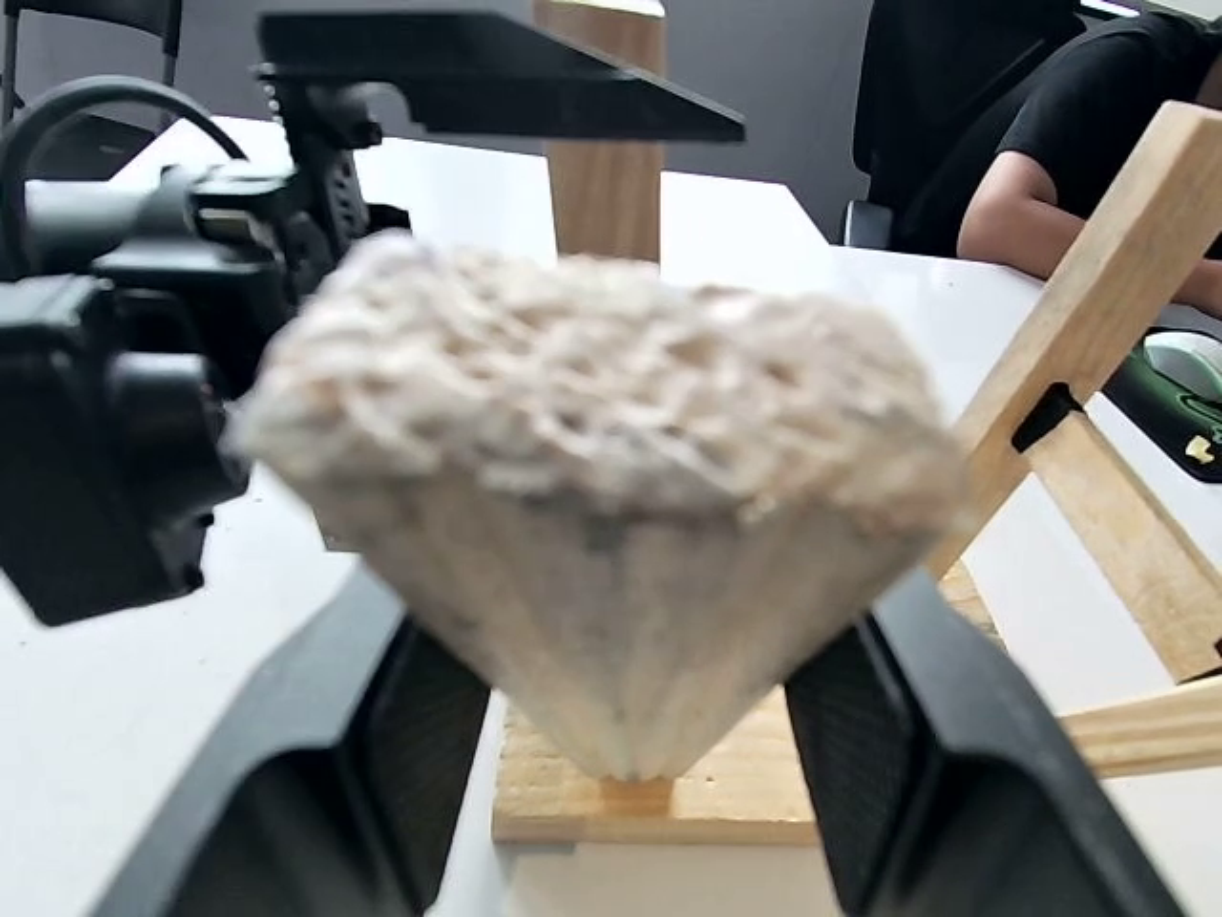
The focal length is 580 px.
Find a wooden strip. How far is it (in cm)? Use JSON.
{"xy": [1177, 209], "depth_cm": 16.8}
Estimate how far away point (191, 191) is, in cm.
14.2
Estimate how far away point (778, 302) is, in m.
0.06
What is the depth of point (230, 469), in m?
0.11
